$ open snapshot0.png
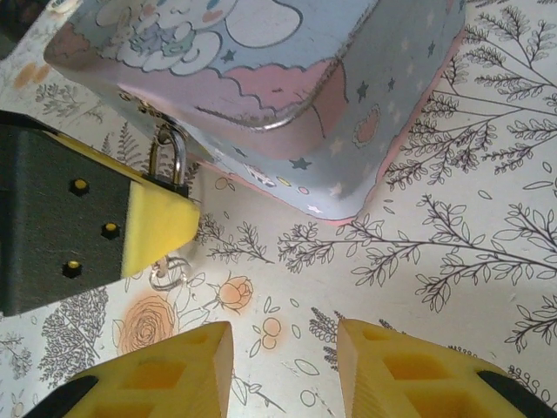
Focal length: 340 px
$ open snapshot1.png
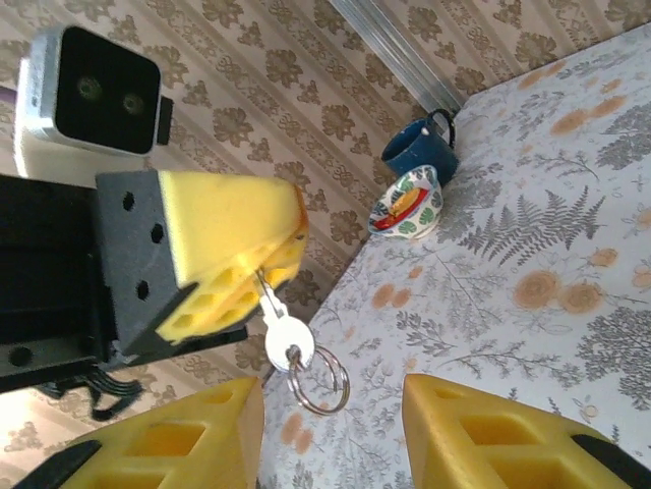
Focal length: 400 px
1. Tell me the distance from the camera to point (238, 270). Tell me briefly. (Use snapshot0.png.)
171 millimeters or so.
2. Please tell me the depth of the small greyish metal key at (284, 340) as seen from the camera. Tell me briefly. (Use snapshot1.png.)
I'd say 117 millimeters.
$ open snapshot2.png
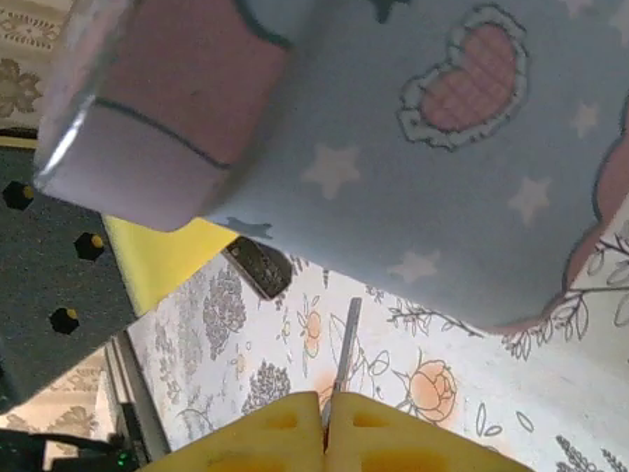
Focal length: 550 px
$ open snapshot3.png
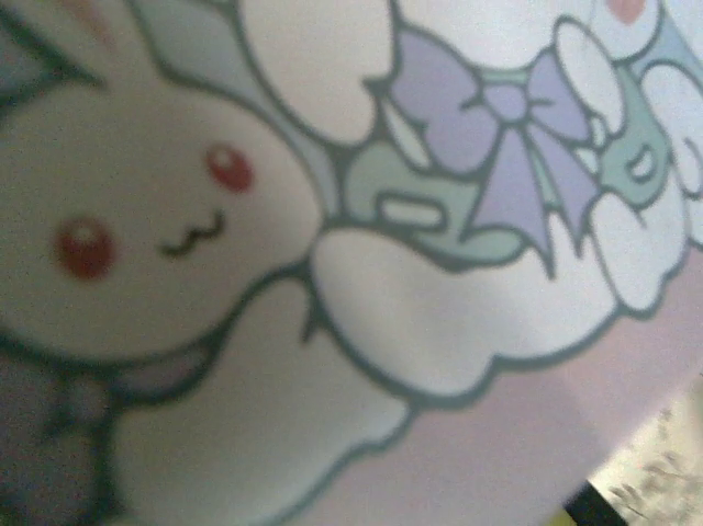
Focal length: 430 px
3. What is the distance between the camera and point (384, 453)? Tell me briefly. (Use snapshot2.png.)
I'd estimate 73 millimeters.
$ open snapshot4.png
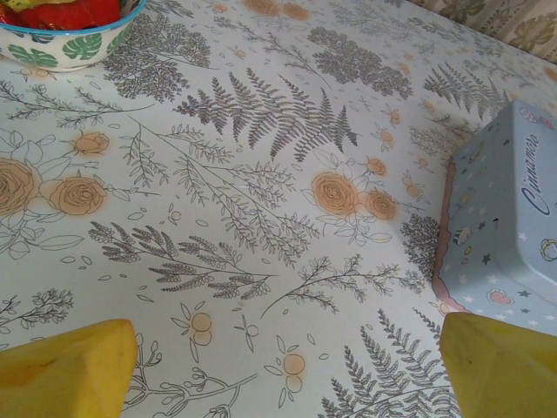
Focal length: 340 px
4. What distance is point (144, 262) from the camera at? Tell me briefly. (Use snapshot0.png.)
I'd estimate 127 millimeters.
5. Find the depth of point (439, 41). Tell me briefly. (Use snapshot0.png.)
Maybe 141 millimeters.
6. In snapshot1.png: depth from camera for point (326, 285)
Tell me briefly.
About 745 millimeters from the camera.
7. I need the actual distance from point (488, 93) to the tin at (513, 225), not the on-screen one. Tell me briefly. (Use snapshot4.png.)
roughly 317 millimeters
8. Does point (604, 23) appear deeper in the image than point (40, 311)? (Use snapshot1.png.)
Yes
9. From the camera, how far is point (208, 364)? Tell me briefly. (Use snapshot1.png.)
672 millimeters.
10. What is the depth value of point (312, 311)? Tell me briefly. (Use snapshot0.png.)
Its depth is about 147 millimeters.
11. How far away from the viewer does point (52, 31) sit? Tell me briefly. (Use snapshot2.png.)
The camera is 635 millimeters from point (52, 31).
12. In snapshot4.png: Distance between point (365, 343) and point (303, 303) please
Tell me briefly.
~48 millimeters
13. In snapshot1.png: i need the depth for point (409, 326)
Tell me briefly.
The depth is 445 millimeters.
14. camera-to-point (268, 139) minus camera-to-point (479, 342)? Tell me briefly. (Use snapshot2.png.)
Roughly -69 millimeters.
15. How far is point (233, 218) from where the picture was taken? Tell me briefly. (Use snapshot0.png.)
The camera is 185 millimeters from point (233, 218).
